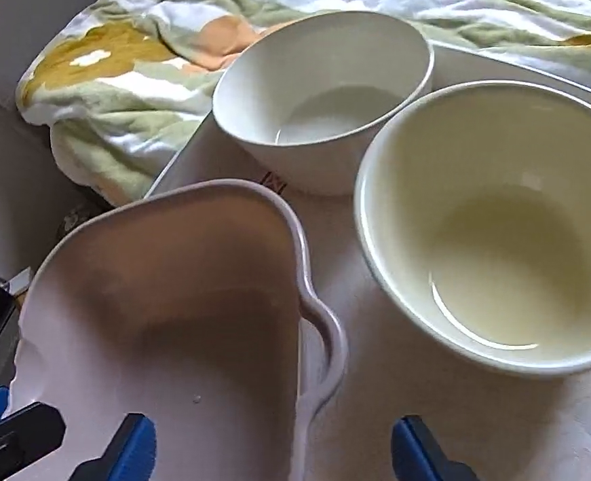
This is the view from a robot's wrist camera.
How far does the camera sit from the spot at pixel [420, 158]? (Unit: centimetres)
About 15.8 centimetres from the camera.
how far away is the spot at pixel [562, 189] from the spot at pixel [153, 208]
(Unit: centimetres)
About 16.9 centimetres apart.
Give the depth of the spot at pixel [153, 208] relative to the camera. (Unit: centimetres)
17.0 centimetres.
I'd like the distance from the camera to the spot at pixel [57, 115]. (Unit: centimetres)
Somewhere near 56.4 centimetres.
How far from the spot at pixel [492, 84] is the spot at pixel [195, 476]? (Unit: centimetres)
Around 20.7 centimetres, point to point.
